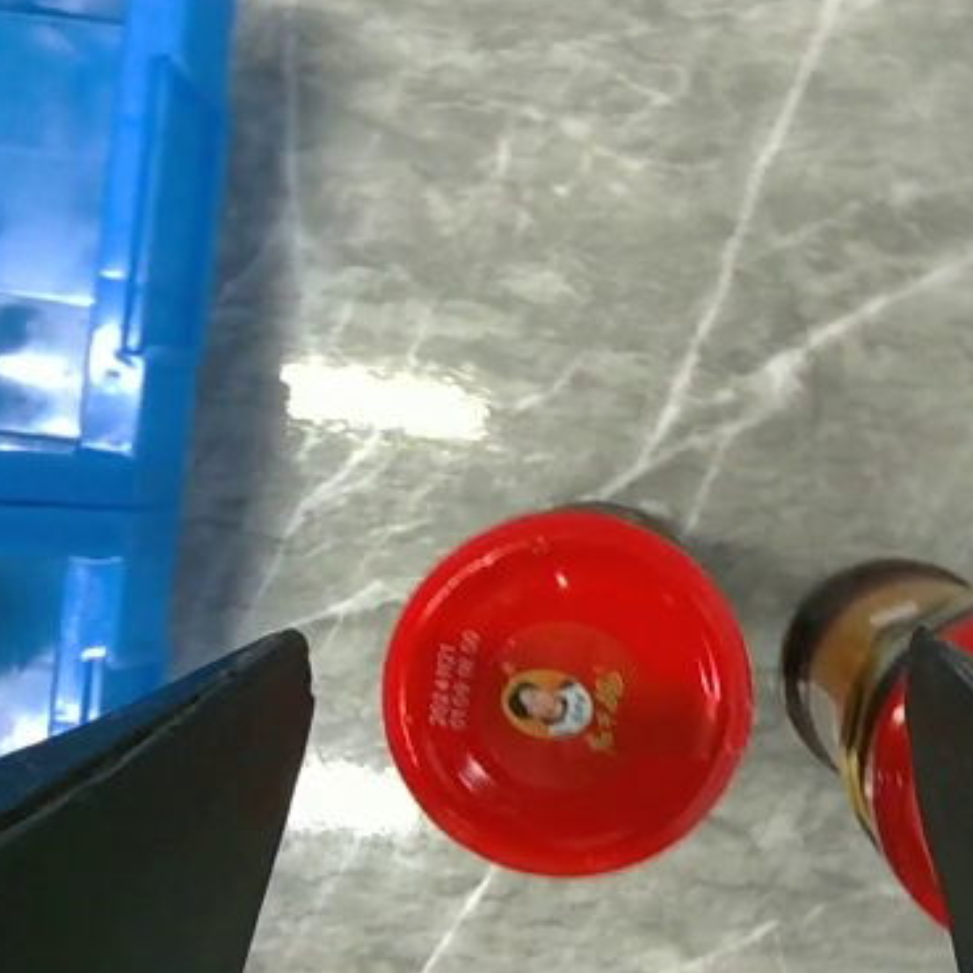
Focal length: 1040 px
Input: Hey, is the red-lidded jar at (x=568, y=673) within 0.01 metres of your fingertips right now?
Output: nope
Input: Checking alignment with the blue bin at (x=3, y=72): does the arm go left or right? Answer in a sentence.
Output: To line up with the blue bin at (x=3, y=72), the gripper must shift left.
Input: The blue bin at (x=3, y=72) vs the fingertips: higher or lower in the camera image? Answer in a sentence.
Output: In the camera image, the blue bin at (x=3, y=72) appears higher than the fingertips.
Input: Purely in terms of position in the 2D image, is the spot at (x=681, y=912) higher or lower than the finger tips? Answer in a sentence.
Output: The spot at (x=681, y=912) is lower in the 2D image.
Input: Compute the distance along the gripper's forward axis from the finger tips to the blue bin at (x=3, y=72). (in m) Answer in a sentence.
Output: The forward distance from the fingertips along the gripper's axis to the blue bin at (x=3, y=72) is 0.219 metres.
